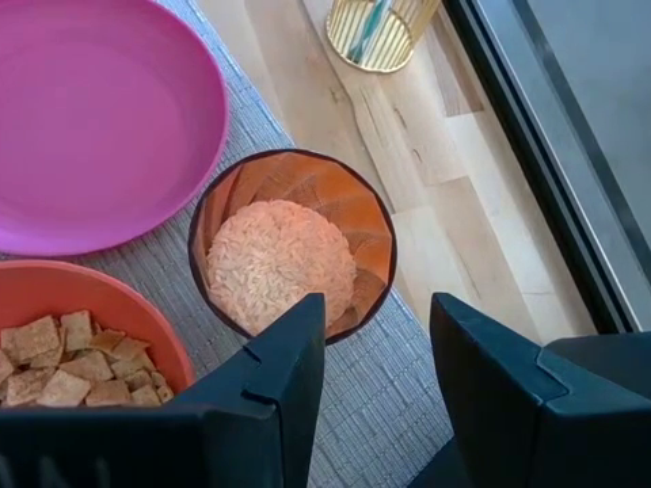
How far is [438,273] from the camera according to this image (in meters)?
0.329

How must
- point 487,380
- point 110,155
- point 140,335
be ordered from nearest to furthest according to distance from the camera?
point 487,380, point 140,335, point 110,155

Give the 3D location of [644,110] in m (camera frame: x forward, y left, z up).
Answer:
(1.670, -1.265, 0.529)

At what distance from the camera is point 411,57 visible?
38.4cm

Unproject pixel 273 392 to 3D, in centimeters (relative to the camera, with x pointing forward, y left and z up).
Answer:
(6.0, 0.7, -2.0)

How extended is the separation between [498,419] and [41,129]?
32.6 centimetres

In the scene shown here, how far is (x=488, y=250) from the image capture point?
0.343 meters

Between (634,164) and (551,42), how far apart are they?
57.1 cm

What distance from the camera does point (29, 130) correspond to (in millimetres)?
292

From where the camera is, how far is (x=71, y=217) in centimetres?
28.1

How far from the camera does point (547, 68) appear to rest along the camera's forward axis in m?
1.632

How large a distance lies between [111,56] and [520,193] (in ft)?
1.096

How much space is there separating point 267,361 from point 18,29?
0.358 meters

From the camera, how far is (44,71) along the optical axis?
30.6 centimetres

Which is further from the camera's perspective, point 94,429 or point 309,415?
point 309,415

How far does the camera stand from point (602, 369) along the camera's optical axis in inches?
9.26

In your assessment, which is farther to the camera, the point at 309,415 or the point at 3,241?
the point at 3,241

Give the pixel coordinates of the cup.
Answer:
(292, 244)
